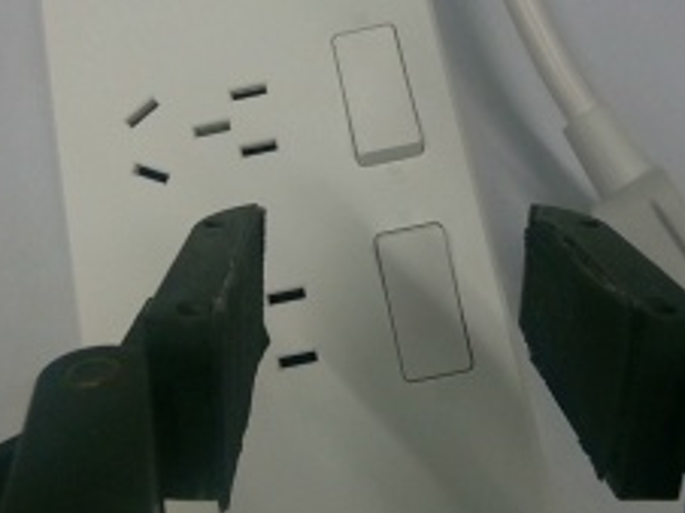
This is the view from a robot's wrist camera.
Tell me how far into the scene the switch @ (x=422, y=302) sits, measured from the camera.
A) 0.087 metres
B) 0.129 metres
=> B
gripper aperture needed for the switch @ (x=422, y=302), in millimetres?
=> 14 millimetres.
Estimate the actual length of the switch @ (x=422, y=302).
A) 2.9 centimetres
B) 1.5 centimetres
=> A
